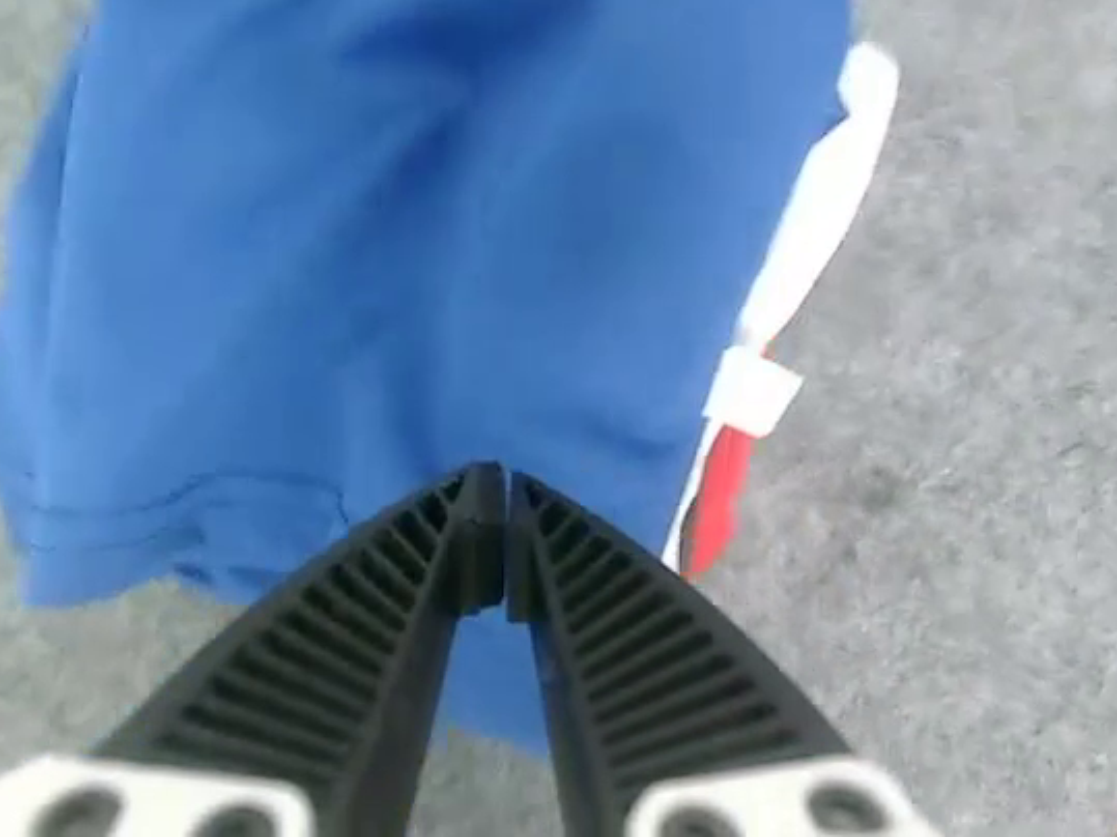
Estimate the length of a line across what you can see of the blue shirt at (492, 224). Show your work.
Actual size ≈ 16.2 cm
Endpoints: (7, 224), (836, 224)
Apparent size = 836 − 7 = 829 px
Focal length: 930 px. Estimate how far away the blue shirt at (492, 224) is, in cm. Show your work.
Depth = focal length × actual size ÷ apparent size = 930 × 16.2 ÷ 829 = 18.2 cm
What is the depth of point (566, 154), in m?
0.184
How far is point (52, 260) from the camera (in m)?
0.178
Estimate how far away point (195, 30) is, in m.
0.174
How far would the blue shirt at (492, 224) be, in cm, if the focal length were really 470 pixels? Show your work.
Depth = focal length × actual size ÷ apparent size = 470 × 16.2 ÷ 829 = 9.2 cm
